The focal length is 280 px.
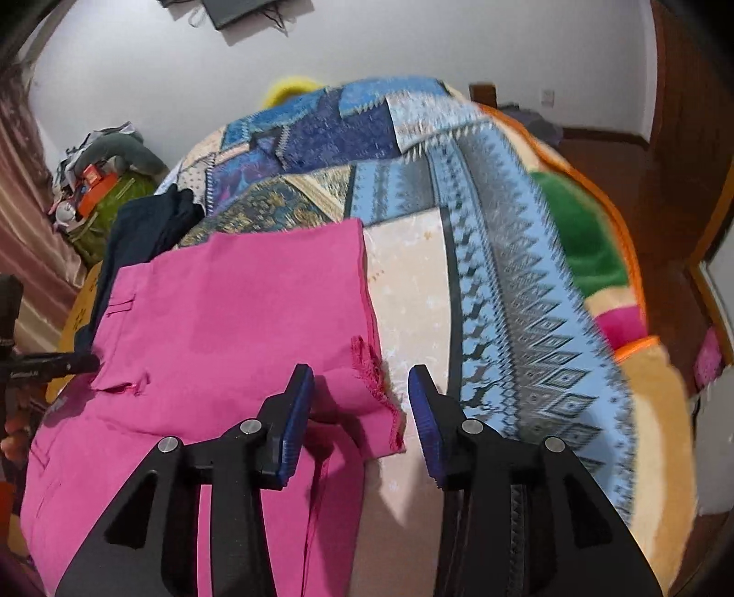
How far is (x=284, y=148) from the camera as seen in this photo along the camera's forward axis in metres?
0.434

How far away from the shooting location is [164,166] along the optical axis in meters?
1.231

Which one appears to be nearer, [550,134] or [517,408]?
[517,408]

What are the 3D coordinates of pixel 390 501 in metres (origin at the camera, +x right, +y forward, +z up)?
(0.015, 0.112, -0.095)

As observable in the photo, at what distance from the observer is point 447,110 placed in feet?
0.958

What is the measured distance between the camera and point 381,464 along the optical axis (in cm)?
12.6

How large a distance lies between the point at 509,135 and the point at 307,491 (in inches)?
13.60

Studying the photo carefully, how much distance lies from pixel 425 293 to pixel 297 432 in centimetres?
13.3

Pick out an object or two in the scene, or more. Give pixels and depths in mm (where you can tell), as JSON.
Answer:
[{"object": "wooden floor", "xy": [661, 221]}, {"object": "frayed pink hem", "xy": [376, 381]}, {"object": "bedspread", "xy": [505, 257], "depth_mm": 178}]

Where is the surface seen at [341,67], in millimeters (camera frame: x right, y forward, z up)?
(-77, 927, 1049)

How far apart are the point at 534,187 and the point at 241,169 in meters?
0.500

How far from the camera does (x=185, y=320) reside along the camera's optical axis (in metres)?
0.211

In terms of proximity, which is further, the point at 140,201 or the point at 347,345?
the point at 140,201

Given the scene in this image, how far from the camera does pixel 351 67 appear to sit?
0.926 m

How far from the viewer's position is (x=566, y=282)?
0.147m

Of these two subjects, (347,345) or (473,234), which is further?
(473,234)

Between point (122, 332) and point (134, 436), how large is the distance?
0.409ft

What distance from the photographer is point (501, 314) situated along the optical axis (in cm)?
15.5
